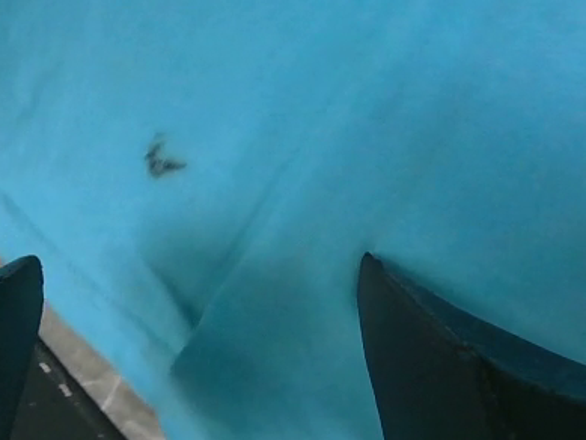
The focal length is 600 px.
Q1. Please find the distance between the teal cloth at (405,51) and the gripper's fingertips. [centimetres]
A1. 7.2

